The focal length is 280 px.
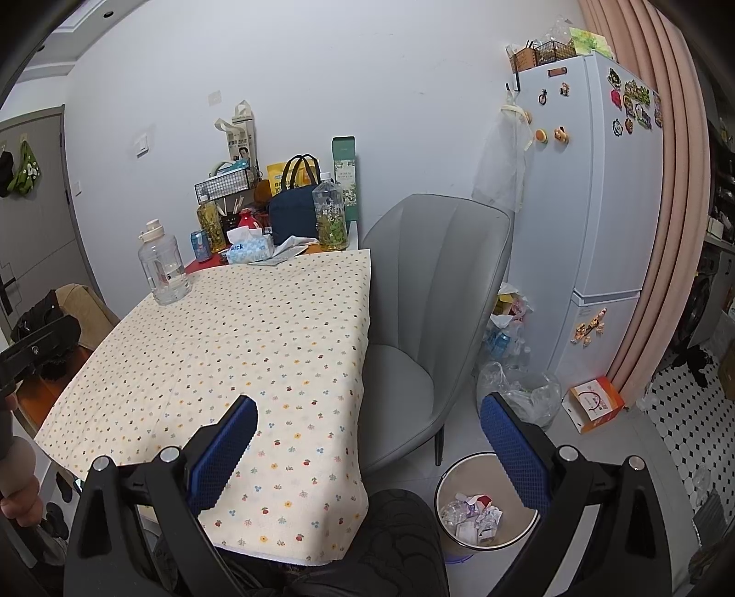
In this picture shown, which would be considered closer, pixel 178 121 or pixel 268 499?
pixel 268 499

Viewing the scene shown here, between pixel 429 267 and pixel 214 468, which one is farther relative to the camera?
pixel 429 267

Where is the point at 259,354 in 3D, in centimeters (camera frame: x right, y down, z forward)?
(-17.6, 6.5, 43.5)

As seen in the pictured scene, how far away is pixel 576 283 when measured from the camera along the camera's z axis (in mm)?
792

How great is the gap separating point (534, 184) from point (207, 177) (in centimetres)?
143.2

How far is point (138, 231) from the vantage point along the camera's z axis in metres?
1.144

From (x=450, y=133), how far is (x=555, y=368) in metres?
1.066

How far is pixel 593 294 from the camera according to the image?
0.762 m

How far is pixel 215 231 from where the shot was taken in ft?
3.124

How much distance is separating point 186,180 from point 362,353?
1259 mm

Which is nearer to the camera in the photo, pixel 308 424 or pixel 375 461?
pixel 308 424

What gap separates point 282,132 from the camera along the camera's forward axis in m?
0.968

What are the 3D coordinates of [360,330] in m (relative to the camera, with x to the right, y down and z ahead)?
(-0.013, 0.026, 0.492)

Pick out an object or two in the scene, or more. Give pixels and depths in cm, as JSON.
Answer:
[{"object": "round bin", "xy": [486, 505], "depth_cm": 61.4}, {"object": "flower-print tablecloth", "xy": [239, 331], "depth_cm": 49.4}]

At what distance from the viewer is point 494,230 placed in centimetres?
52.1

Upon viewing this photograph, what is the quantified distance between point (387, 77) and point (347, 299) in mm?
995

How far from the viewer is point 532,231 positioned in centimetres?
101.4

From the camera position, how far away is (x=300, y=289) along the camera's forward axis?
2.034 ft
